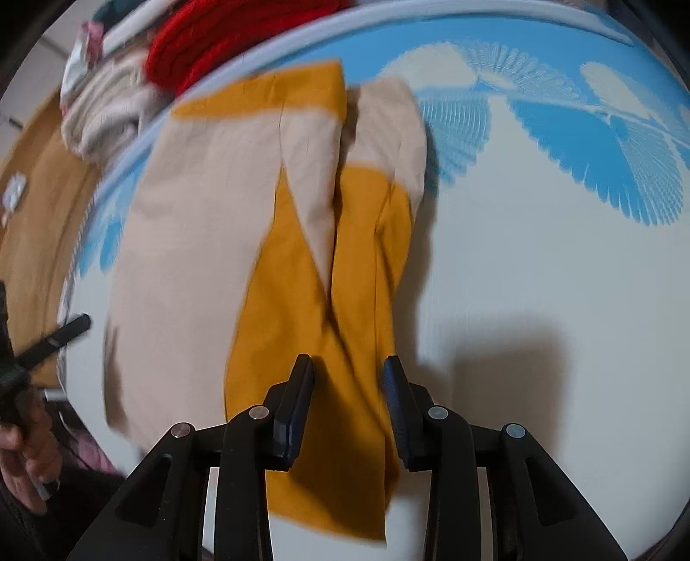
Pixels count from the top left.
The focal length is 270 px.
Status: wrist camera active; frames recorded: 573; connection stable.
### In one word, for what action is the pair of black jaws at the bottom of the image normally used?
Grasping

### Please tell me the depth of pixel (497, 241) as seen from the camera.
It's about 0.159 m away.

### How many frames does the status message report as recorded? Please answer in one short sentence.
The status message reports 573 recorded frames.

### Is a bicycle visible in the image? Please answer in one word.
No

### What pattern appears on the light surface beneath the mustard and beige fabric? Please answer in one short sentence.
The surface bears a blue and white pattern of fan-like or petal-like shapes.

### Tell me how far into the scene the spot at (538, 258) sits, measured from the camera.
0.146 m.

